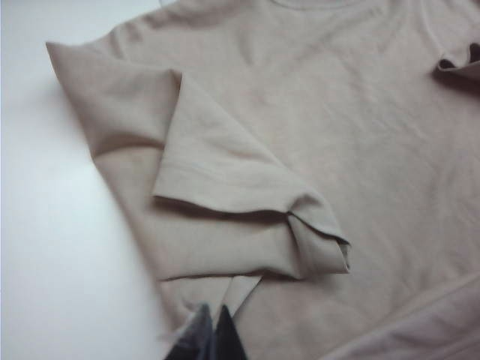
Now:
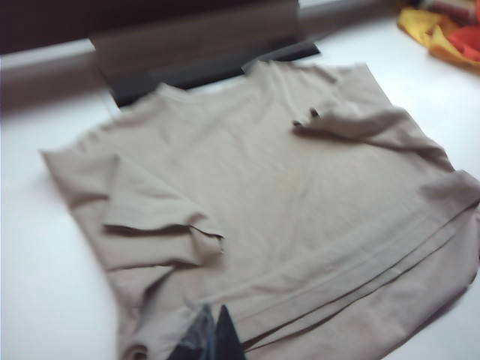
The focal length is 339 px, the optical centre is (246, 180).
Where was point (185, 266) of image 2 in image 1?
[277, 278]
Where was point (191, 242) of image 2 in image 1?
[289, 240]
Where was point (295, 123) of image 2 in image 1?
[443, 63]
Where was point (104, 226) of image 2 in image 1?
[155, 198]
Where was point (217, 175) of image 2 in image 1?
[325, 131]
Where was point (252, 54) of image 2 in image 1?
out of view
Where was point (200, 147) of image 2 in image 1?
[300, 79]
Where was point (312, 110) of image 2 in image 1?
[472, 46]
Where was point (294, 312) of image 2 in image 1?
out of view
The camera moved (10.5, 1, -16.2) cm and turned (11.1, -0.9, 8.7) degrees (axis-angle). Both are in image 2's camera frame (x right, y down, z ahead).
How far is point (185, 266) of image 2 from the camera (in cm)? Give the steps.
Same point in image 1: (277, 278)
Lens distortion: small
Corrected for the turn = (277, 278) rotated by (-11.1, 0.9, -8.7) degrees = (306, 347)
Parallax in x = 306 - 185 = 121 px
Pixels from centre = 306 - 246 = 60 px
Depth = (focal length * move right - pixels from centre * move ahead) / parallax = (339 * 10.5 - 60 * (-16.2)) / 121 = (3559.5 - (-972)) / 121 = 4531.5 / 121 = 37.5 cm
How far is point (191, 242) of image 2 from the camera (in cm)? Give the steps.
Same point in image 1: (289, 240)
Lens distortion: small
Corrected for the turn = (289, 240) rotated by (-11.1, 0.9, -8.7) degrees = (311, 303)
Parallax in x = 311 - 191 = 120 px
Pixels from centre = 311 - 246 = 65 px
Depth = (focal length * move right - pixels from centre * move ahead) / parallax = (339 * 10.5 - 65 * (-16.2)) / 120 = (3559.5 - (-1053)) / 120 = 4612.5 / 120 = 38.4 cm
